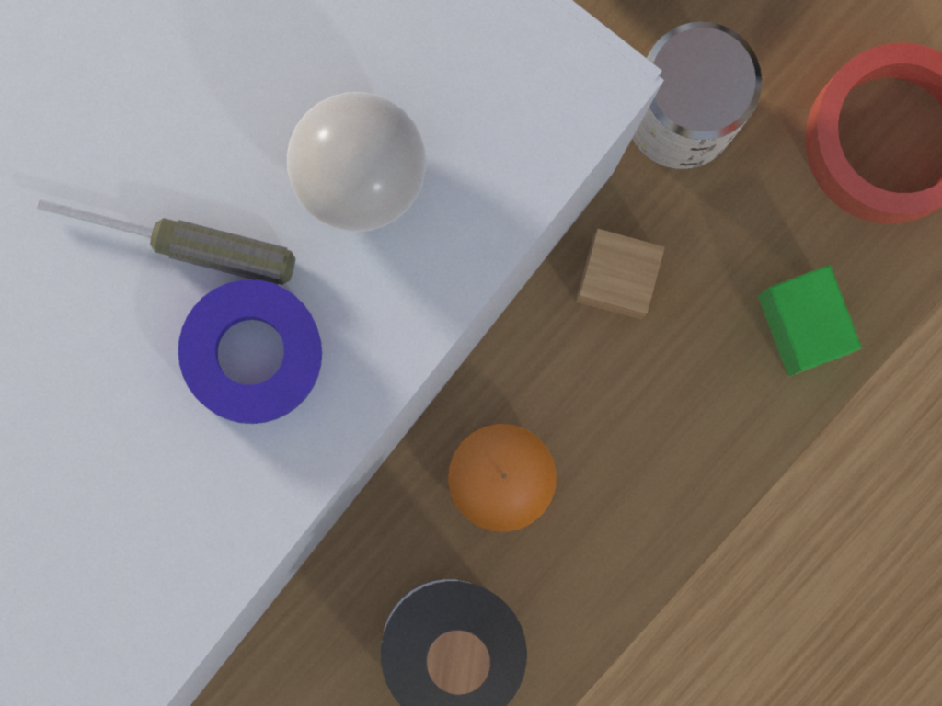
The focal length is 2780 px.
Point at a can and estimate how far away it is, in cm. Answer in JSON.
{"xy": [698, 95], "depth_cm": 153.1}
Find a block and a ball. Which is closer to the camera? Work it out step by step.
Block: at (620, 274), depth ≈ 160.5 cm
Ball: at (356, 161), depth ≈ 125.8 cm
Comparison: 125.8 < 160.5
Closer to the camera: ball
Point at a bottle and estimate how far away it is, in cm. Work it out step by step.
Pixel: (453, 647)
Edges: (382, 642), (525, 642)
Span in the image = 525 − 382 = 143 px
Real span ≈ 7.4 cm
Depth = focal length × real span / span in the image = 2780 × 7.4 / 143 = 143.9 cm
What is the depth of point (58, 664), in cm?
130.2
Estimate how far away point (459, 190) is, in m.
1.32
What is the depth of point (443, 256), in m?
1.32
